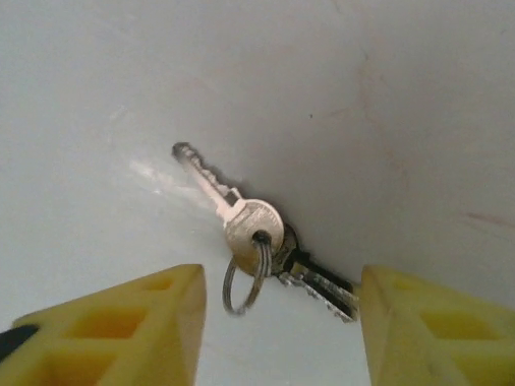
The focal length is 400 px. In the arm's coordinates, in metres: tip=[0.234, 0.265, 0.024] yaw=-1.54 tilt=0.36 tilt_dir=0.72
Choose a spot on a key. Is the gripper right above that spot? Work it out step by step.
Key: at (229, 202)
Where the gripper would land: (296, 257)
Offset right in the image ≈ -0.020 m
Offset up in the image ≈ 0.013 m
Image right, in the arm's axes = (cos(yaw), sin(yaw)) = (cos(-1.54), sin(-1.54)) = (0.031, -1.000)
Image up, in the arm's axes = (-sin(yaw), cos(yaw)) = (1.000, 0.031)
Move = offset right × image right + offset up × image up = -0.020 × (0.031, -1.000) + 0.013 × (1.000, 0.031) = (0.012, 0.020) m
Goal = tip + move = (0.234, 0.265) + (0.012, 0.020) = (0.246, 0.285) m
Length of the move = √(0.012² + 0.020²) = 0.023 m
Lined up (within 0.02 m)? 0.023 ≥ 0.02, so no
